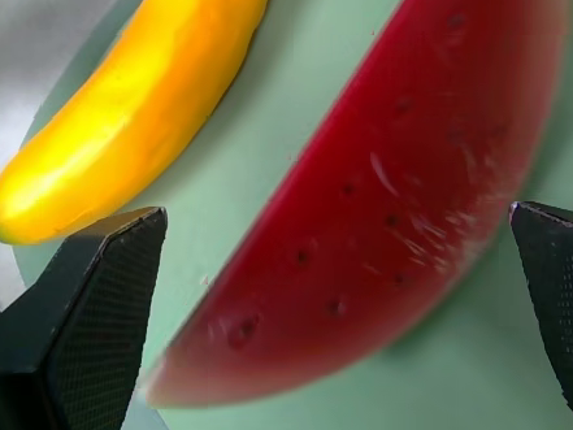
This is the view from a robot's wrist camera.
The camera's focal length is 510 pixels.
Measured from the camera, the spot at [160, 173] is 0.182 meters away.
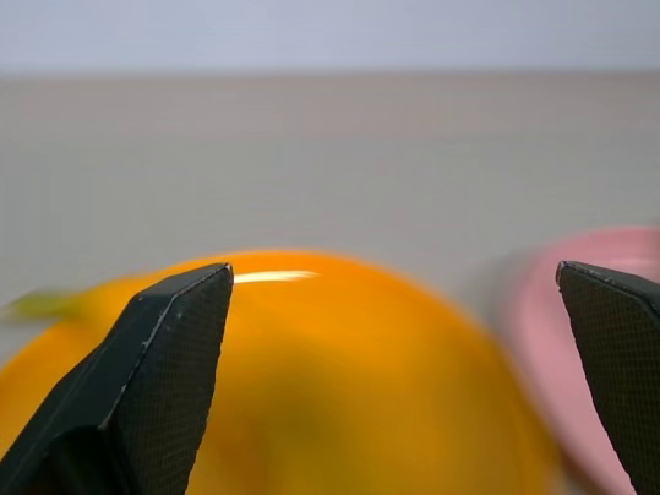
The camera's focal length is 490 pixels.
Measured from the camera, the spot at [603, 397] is 0.084 meters away.
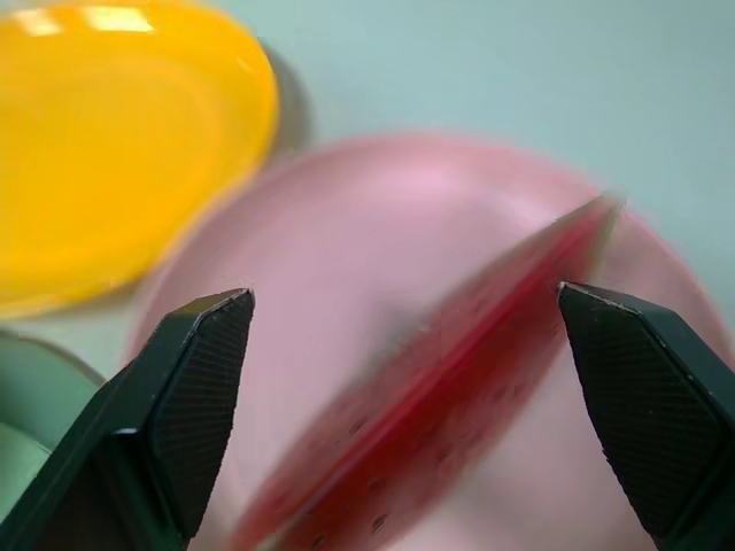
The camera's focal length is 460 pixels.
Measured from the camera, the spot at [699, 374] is 0.063 meters away.
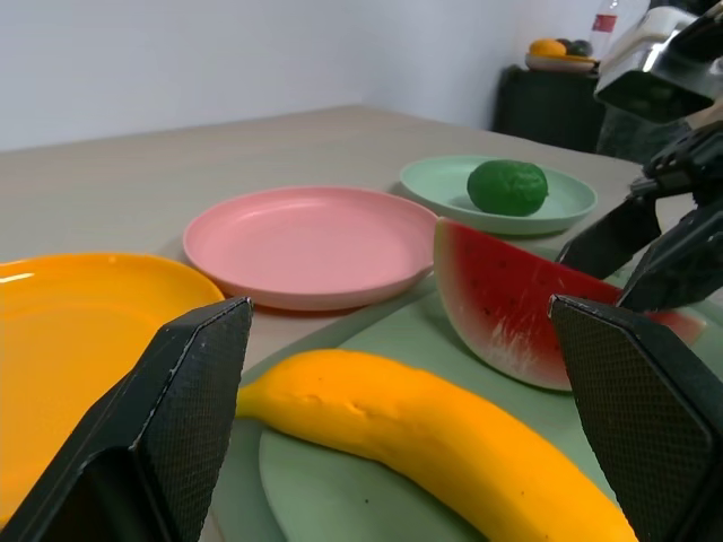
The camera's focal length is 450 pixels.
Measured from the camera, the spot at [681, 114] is 0.200 meters away.
